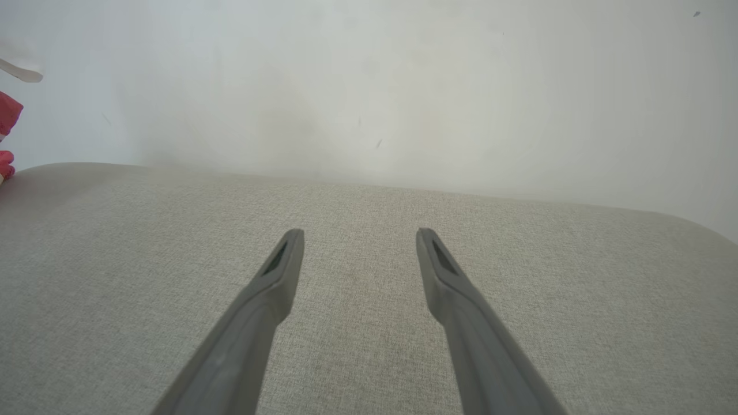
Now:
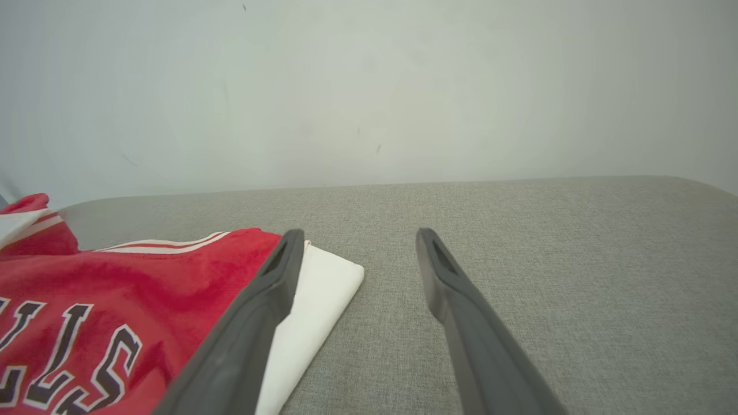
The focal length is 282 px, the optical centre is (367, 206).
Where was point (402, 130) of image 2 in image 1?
[406, 129]
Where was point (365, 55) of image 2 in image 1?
[377, 42]
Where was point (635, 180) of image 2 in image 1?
[642, 218]
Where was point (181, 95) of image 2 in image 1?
[169, 58]
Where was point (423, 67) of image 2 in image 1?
[437, 64]
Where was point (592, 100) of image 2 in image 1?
[608, 124]
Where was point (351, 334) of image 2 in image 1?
[324, 373]
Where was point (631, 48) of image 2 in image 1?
[658, 75]
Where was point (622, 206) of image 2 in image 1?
[629, 248]
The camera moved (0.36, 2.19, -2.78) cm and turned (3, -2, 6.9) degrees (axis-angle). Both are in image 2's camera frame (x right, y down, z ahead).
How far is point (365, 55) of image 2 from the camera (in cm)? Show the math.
In image 1: (377, 42)
Lens distortion: small
With the camera's turn undone = (377, 42) rotated by (-3, 2, -6.9) degrees = (368, 60)
Disparity in y = 60 − 55 = 5 px, too small to triangulate
Depth ≈ 41.8 cm
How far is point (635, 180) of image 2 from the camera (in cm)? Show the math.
In image 1: (642, 218)
Lens distortion: too large to triangulate
Depth ≈ 31.7 cm
